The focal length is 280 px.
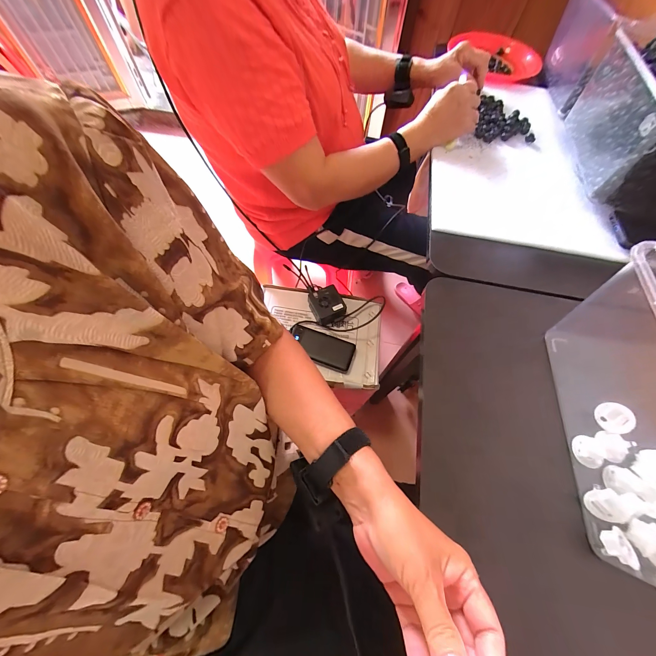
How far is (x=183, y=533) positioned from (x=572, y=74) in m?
1.086

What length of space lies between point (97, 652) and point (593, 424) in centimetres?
51.0

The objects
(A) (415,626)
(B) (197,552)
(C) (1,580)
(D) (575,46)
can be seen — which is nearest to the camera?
(C) (1,580)

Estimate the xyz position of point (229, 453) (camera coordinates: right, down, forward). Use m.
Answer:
(-0.099, 0.125, 0.277)

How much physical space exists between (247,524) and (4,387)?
0.236 meters

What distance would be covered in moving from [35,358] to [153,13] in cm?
47.1

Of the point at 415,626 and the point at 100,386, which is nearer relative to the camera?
the point at 100,386

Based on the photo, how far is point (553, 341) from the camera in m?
0.374

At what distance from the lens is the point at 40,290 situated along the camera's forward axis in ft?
0.458

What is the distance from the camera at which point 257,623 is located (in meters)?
0.317

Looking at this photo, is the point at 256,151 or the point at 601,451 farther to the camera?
the point at 256,151

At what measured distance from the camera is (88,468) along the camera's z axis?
0.168 m

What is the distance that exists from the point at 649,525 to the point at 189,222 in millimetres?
507

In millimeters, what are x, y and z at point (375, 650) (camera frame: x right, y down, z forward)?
(54, 370, 317)

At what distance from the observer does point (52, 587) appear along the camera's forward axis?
15.4 cm

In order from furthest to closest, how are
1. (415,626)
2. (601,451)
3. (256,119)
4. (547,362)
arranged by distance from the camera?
(256,119) > (547,362) > (601,451) > (415,626)

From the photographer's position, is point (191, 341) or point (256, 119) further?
point (256, 119)

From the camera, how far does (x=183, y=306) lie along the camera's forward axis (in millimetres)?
207

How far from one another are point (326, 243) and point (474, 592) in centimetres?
62.2

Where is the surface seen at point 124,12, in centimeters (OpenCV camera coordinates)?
(-128.5, -199.2, 174.5)

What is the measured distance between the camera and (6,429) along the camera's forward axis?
0.451 feet

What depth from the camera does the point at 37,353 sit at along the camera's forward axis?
142 millimetres

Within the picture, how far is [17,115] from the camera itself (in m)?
0.124
